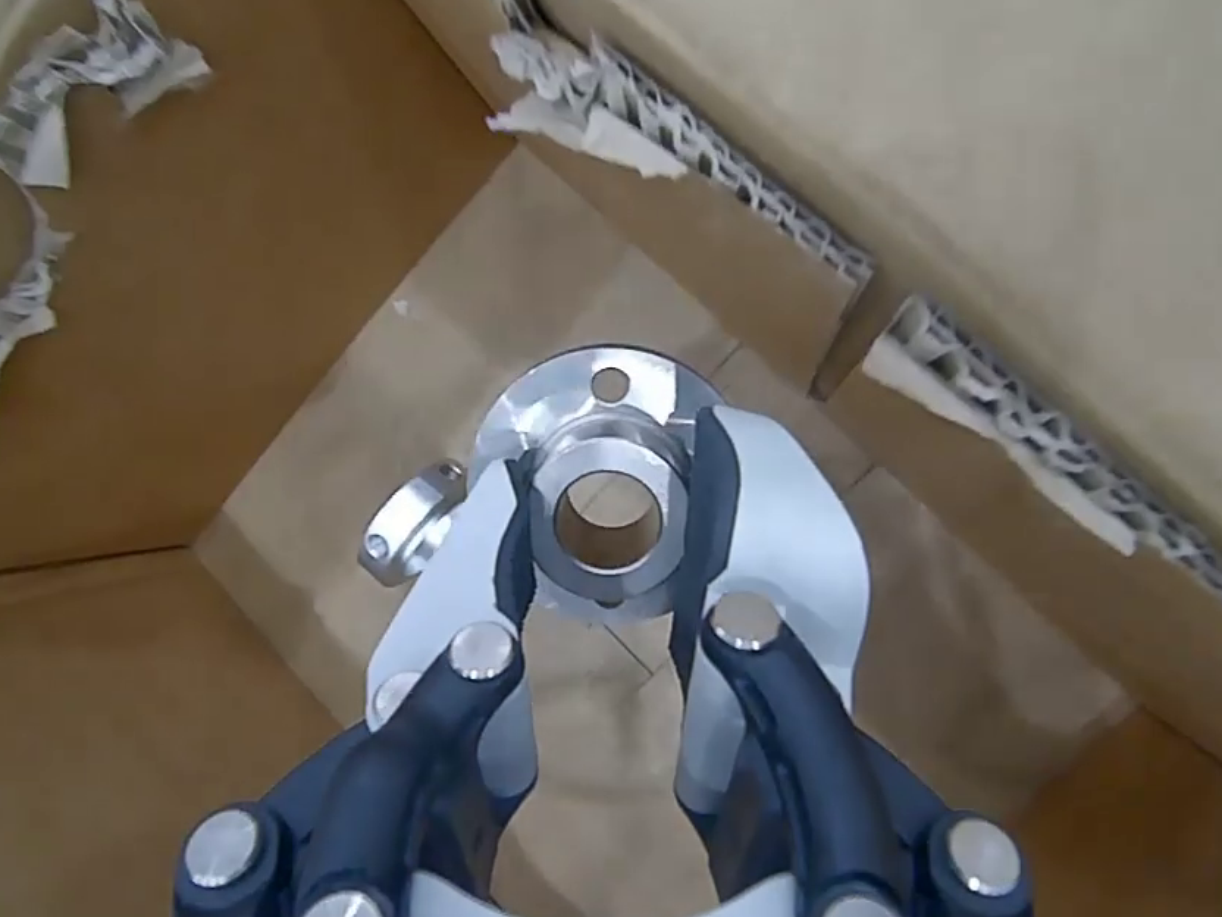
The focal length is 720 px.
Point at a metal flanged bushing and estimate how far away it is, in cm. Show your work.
Position in the image: (595, 429)
Endpoints: (553, 604), (615, 347)
Span in pixels = √((615 - 553)² + (604 - 347)²) = 264 px
Physical span ≈ 4.7 cm
Depth = focal length · physical span / span in pixels = 720 · 4.7 / 264 = 12.8 cm
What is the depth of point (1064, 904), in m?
0.197
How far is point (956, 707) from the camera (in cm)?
23.8
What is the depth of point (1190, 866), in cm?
17.0
